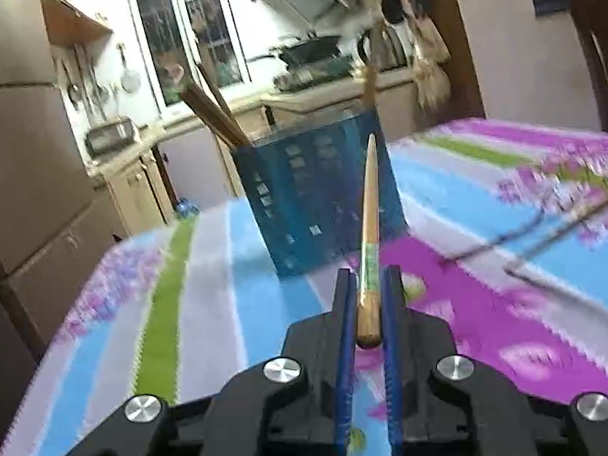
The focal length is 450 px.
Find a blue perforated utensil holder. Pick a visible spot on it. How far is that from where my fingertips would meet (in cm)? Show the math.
Where the fingertips would meet: pixel (368, 292), depth: about 13.1 cm
Blue perforated utensil holder: pixel (300, 175), depth: about 42.0 cm
Forward = object depth - fingertip depth = 42.0 - 13.1 = 28.9 cm
Right of the fingertips: about -6.5 cm
Down from the fingertips: about -3.5 cm
Straight-line distance = sqrt(forward^2 + right^2 + down^2) = sqrt(28.9^2 + (-6.5)^2 + (-3.5)^2) = 29.8 cm
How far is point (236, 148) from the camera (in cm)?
41.1
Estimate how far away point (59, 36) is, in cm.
232.0
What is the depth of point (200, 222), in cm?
73.8
